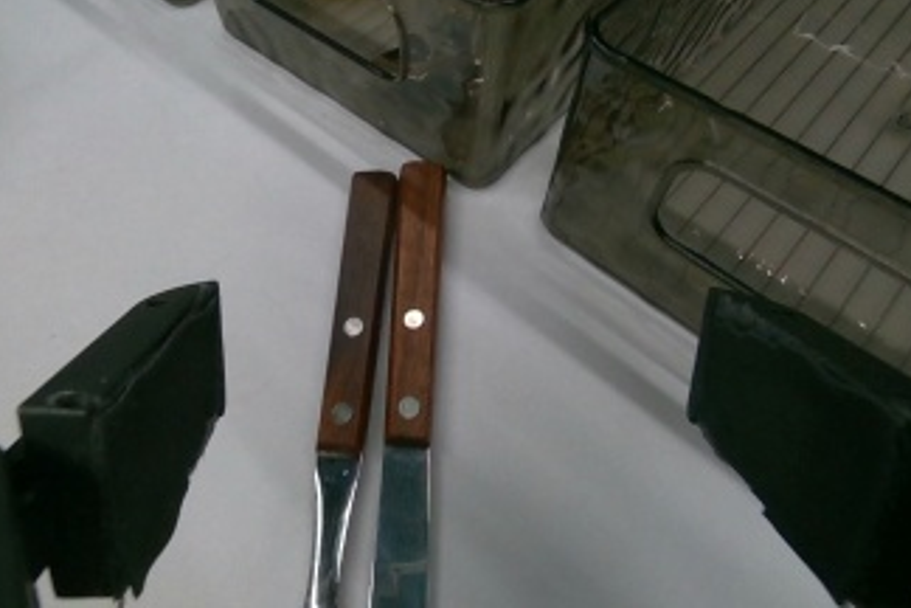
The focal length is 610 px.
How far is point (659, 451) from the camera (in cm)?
16.8
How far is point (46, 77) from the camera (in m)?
0.264
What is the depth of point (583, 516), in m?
0.161
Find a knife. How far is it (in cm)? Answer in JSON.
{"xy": [372, 184], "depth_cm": 21.0}
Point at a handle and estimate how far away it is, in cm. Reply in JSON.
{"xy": [423, 175], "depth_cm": 20.9}
